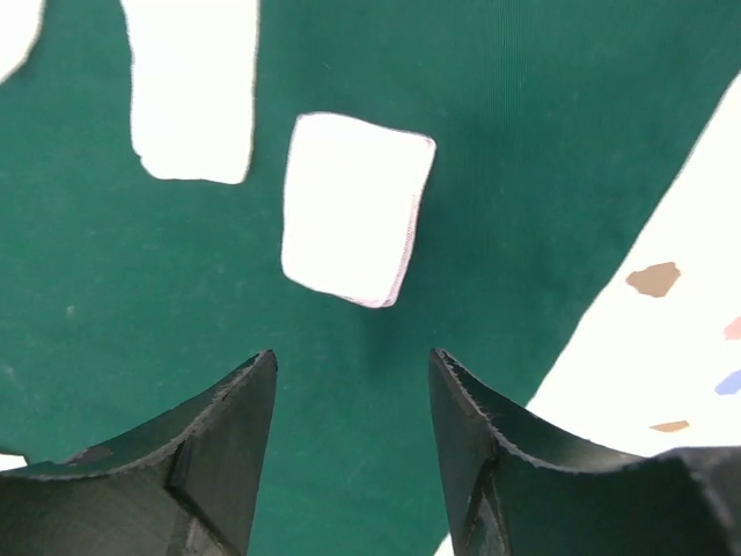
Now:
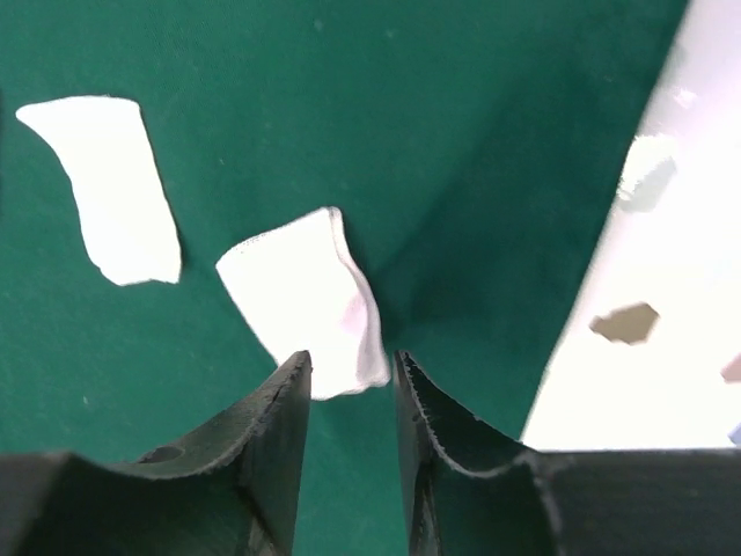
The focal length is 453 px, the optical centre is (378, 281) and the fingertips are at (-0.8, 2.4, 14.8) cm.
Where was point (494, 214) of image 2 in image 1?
[580, 163]
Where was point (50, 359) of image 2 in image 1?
[36, 258]
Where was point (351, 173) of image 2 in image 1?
[455, 103]
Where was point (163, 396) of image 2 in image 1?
[171, 313]
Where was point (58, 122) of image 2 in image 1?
out of view
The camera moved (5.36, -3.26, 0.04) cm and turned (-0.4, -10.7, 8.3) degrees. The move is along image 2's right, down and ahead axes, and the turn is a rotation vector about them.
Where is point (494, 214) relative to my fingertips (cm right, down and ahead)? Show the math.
In image 1: (580, 163)
Lens distortion: small
Corrected for the turn = (580, 163) rotated by (0.4, 10.7, -8.3) degrees = (670, 109)
Disparity in x = 670 - 494 = 176 px
Pixels from centre = 670 - 378 = 292 px
Depth = (focal length · move right - pixels from centre · move ahead) / disparity = (453 · 5.36 - 292 · 0.04) / 176 = (2428.08 - 11.68) / 176 = 2416.4 / 176 = 13.7 cm
Right of the camera = (x - centre x) · depth / focal length = (494 - 378) · 13.7 / 453 = 3.5 cm
Down from the camera = (y - centre y) · depth / focal length = (214 - 281) · 13.7 / 453 = -2.0 cm
Offset = (right, down, depth) - fingertips = (3.5, -2.0, 13.7) - (-0.8, 2.4, 14.8) = (4.3, -4.4, -1.1) cm
If I closed now, would that point be between the fingertips? no
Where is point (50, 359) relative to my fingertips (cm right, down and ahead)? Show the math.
In image 1: (36, 258)
Lens distortion: small
Corrected for the turn = (36, 258) rotated by (0.4, 10.7, -8.3) degrees = (153, 296)
Disparity in x = 153 - 50 = 103 px
Pixels from centre = 153 - 378 = -225 px
Depth = (focal length · move right - pixels from centre · move ahead) / disparity = (453 · 5.36 - (-225) · 0.04) / 103 = (2428.08 - (-9)) / 103 = 2437.08 / 103 = 23.7 cm
Right of the camera ≈ -17.4 cm
Down from the camera ≈ 4.1 cm
Offset = (right, down, depth) - fingertips = (-17.4, 4.1, 23.7) - (-0.8, 2.4, 14.8) = (-16.6, 1.7, 8.9) cm
If I closed now, would that point be between the fingertips? no
